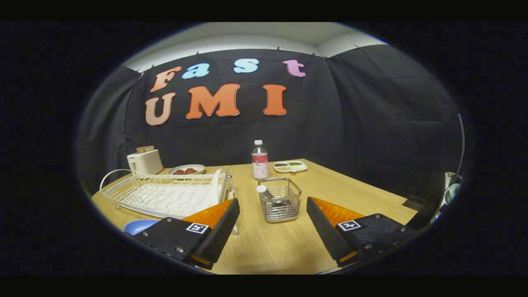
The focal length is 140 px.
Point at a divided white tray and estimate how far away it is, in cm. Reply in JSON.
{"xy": [290, 166], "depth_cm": 64.2}
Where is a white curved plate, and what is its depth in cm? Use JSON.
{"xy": [196, 167], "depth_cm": 68.6}
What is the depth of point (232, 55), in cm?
69.4
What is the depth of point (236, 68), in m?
0.720
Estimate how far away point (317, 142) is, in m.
0.898
